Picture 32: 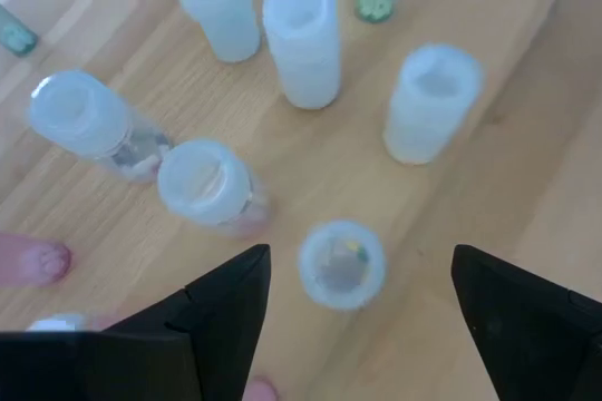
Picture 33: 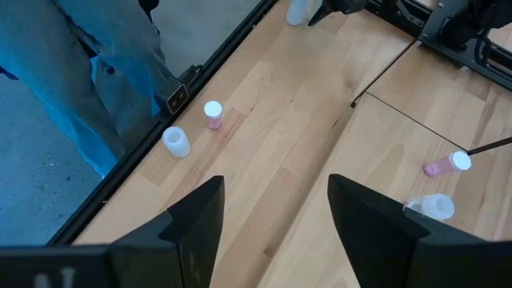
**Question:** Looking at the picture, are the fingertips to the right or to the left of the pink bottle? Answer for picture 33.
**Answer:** left

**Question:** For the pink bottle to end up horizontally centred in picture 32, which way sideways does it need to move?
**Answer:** right

